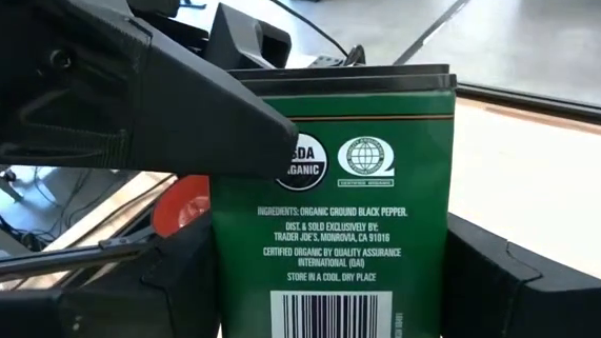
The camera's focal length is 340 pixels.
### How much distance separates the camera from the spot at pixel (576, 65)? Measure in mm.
1908 millimeters

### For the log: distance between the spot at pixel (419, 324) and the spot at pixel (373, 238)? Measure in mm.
25 millimeters

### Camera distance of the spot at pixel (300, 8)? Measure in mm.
3656 millimeters

